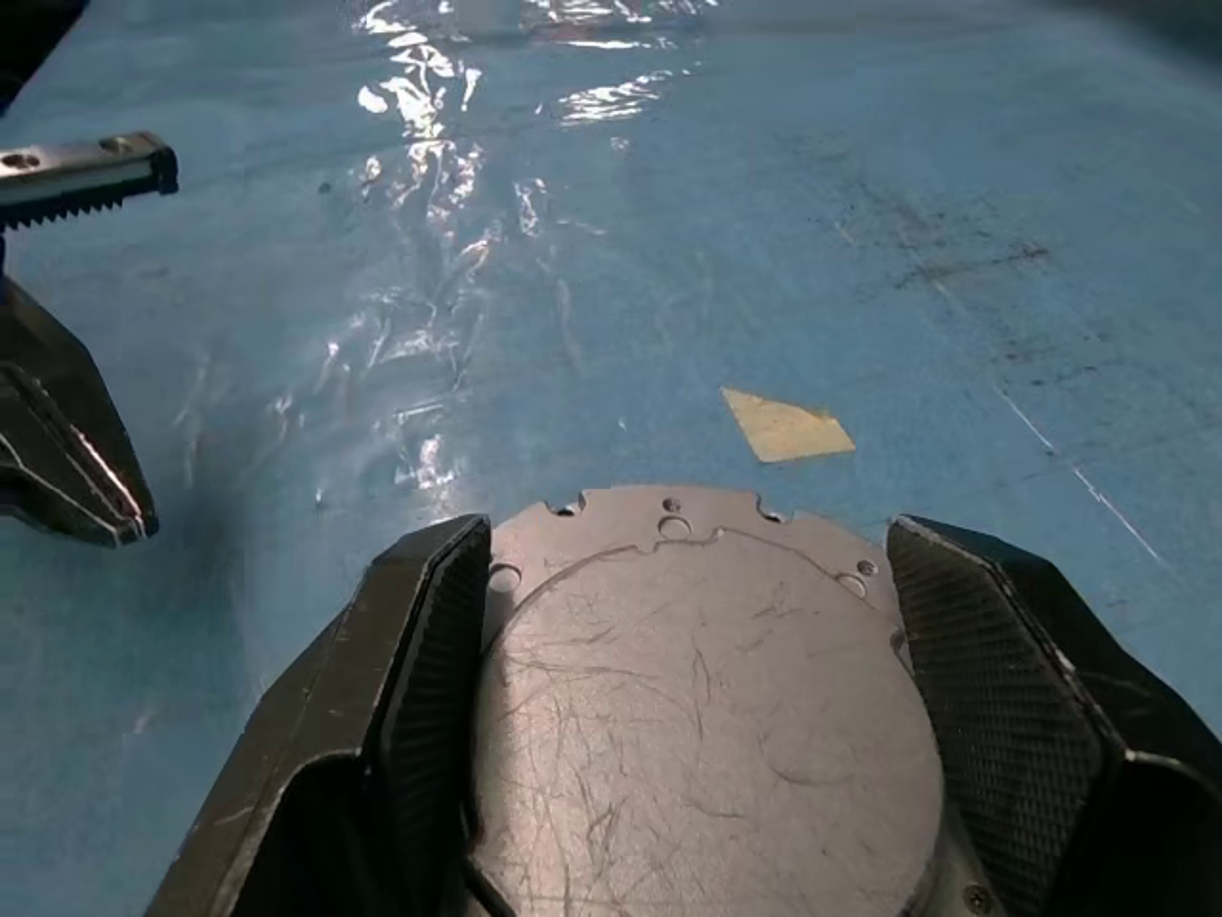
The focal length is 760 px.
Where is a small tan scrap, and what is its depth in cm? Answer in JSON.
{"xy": [789, 425], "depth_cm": 19.4}
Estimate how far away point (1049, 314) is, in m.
0.22
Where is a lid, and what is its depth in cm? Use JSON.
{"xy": [707, 736], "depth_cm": 8.2}
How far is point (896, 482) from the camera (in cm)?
17.8
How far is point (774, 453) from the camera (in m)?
0.19
